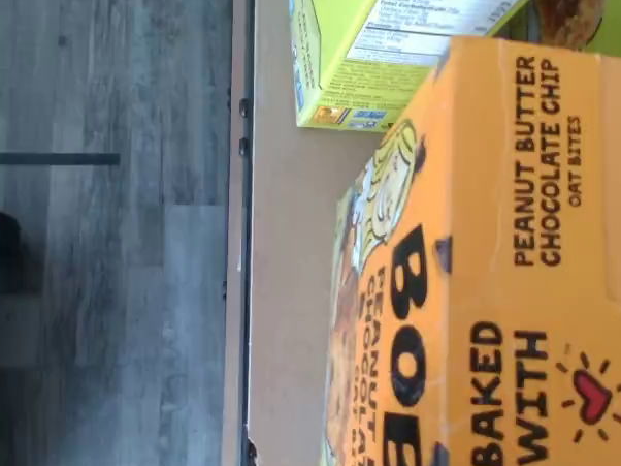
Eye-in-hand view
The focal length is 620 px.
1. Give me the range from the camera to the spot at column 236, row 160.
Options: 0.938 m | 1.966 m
0.938 m
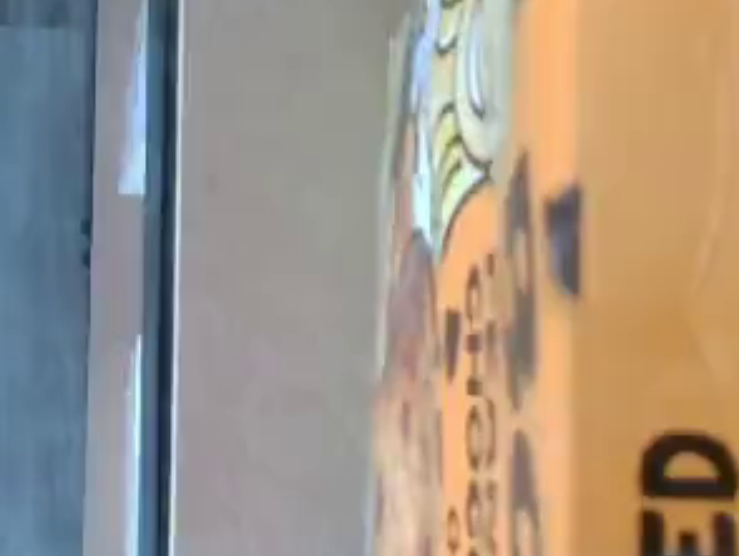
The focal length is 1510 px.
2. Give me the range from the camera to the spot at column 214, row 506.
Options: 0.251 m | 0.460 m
0.251 m
